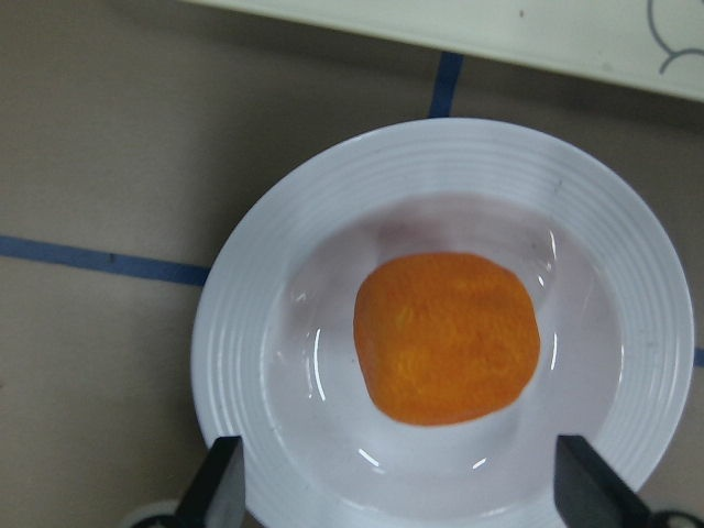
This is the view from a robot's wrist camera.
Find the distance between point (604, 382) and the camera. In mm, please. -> 239 mm
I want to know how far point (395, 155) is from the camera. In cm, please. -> 20.2 cm
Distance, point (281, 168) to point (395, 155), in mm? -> 59 mm
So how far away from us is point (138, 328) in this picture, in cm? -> 24.7 cm
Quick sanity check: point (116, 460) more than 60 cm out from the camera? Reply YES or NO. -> NO
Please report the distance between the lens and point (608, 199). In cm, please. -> 21.1 cm
